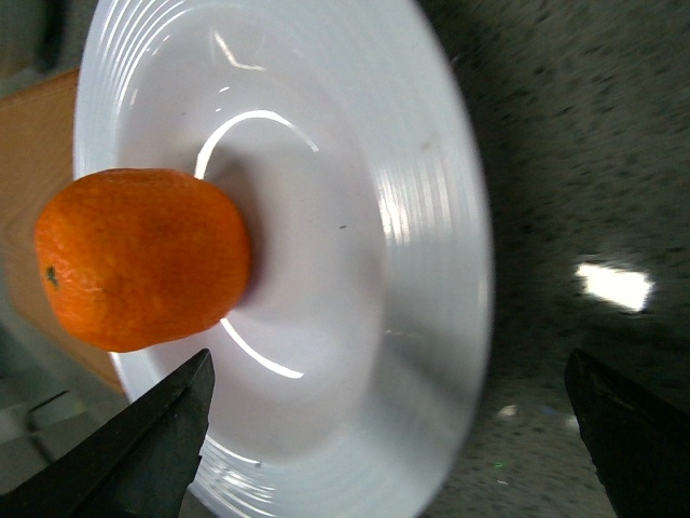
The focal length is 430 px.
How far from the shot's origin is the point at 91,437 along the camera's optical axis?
0.233 feet

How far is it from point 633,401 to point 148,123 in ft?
0.650

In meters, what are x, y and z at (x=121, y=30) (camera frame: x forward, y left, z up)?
(0.165, 0.087, 0.091)

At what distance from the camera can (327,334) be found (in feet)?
0.533

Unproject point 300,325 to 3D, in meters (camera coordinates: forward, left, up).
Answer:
(0.172, 0.018, -0.024)

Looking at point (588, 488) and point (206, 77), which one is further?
point (206, 77)

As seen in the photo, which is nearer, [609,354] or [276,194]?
[609,354]

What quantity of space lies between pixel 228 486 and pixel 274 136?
144 mm

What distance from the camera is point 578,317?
0.350 feet

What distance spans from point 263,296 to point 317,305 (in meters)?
0.031

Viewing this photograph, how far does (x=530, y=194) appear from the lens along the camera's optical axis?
108 mm

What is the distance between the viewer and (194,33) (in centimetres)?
14.9

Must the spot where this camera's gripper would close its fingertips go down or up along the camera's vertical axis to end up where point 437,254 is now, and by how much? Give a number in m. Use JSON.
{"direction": "up", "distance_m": 0.025}

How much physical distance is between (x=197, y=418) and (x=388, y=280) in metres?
0.055

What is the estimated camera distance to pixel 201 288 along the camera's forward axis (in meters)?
0.156

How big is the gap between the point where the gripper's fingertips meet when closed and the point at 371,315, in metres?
0.046

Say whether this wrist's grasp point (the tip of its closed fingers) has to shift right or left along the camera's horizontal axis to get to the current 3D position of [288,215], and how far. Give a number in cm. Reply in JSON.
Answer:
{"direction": "left", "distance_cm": 3.0}

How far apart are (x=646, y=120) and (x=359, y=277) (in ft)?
0.292

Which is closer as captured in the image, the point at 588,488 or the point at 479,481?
the point at 588,488

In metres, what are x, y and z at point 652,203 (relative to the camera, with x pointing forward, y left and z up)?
(0.093, -0.067, 0.013)

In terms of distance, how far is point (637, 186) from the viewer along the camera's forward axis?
0.308 ft

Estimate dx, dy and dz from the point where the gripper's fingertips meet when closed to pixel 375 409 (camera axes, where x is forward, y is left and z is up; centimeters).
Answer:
(2.3, -0.1, -1.9)

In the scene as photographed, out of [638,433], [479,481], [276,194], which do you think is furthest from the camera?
[276,194]

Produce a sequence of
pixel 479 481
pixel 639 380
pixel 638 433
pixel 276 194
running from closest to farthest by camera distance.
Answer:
pixel 638 433, pixel 639 380, pixel 479 481, pixel 276 194

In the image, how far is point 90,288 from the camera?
138mm

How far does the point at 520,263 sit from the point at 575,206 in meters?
0.020

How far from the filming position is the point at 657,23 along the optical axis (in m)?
0.085
